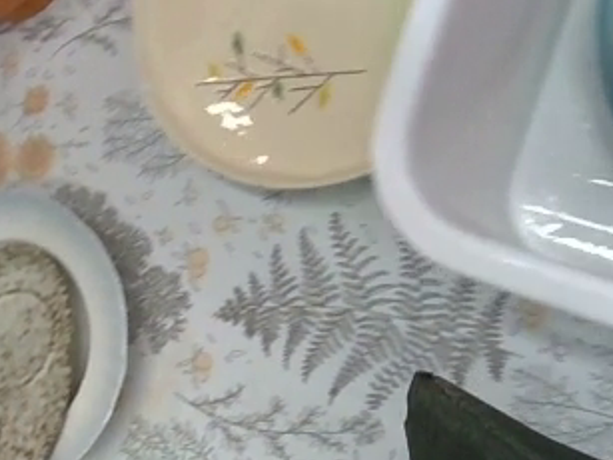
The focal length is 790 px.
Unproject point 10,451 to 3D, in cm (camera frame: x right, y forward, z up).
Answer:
(-16.8, 42.0, -12.5)

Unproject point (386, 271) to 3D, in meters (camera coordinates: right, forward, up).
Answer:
(0.040, 0.417, -0.022)

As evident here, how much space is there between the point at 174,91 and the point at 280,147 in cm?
7.3

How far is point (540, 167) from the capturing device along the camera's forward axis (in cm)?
37.7

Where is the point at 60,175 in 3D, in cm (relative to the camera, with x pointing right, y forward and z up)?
(-15.8, 49.3, 3.6)

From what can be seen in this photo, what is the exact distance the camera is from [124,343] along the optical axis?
42.4 cm

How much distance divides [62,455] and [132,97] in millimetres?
220

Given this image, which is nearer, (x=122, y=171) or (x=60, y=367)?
(x=60, y=367)

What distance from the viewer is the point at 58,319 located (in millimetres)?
447

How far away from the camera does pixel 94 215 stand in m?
0.48

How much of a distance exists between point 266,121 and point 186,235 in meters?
0.09

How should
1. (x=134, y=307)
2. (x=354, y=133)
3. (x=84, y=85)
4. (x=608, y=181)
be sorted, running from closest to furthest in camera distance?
(x=608, y=181), (x=354, y=133), (x=134, y=307), (x=84, y=85)

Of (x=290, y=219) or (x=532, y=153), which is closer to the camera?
(x=532, y=153)

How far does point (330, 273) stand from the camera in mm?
426

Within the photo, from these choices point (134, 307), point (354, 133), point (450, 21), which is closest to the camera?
point (450, 21)

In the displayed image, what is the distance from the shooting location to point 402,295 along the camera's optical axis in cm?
41.3

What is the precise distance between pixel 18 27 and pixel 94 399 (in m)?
0.26

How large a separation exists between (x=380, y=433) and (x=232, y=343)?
9.5cm

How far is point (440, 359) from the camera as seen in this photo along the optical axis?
40.1cm

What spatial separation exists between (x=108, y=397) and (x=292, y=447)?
0.10 meters

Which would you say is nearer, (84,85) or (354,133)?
(354,133)

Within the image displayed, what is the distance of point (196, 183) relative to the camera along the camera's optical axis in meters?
0.46

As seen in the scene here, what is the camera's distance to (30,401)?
43.1cm
